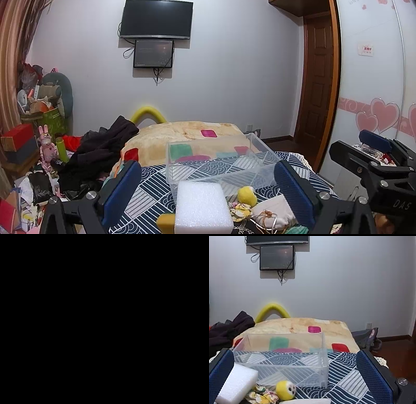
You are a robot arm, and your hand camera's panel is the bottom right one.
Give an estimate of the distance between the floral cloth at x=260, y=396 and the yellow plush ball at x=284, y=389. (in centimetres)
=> 5.5 centimetres.
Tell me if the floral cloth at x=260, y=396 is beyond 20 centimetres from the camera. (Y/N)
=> Y.
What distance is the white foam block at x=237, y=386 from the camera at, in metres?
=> 0.229 metres.
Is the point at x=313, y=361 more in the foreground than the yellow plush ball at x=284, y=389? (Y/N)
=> N.
